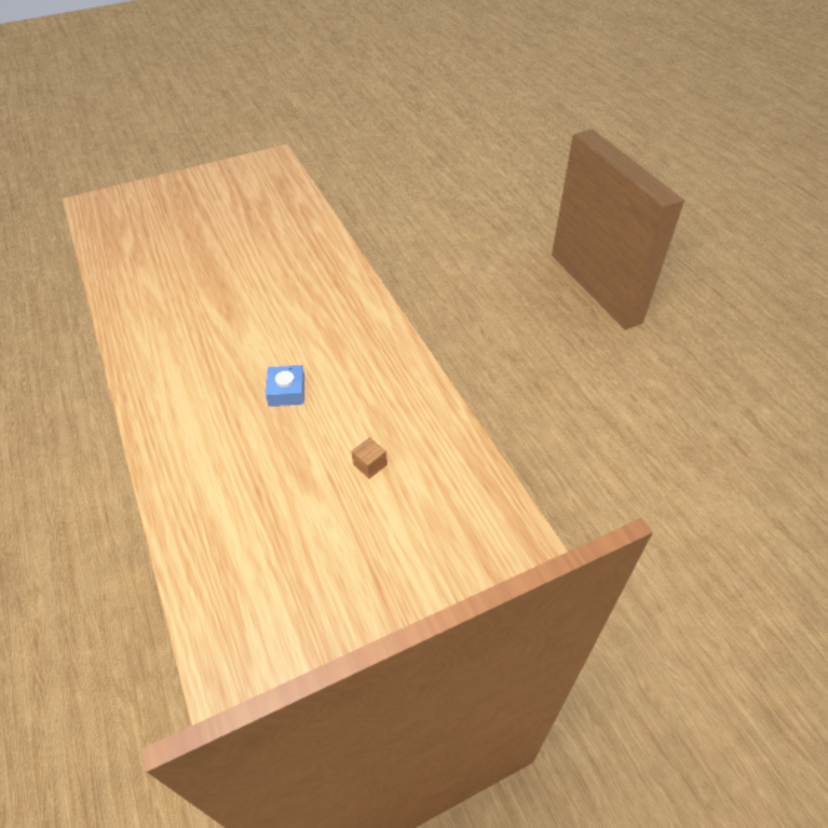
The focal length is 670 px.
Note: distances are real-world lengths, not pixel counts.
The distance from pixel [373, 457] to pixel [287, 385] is 20 centimeters.
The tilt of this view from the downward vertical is 40°.
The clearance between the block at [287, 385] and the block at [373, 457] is 14 centimeters.
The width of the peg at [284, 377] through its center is 3 centimeters.
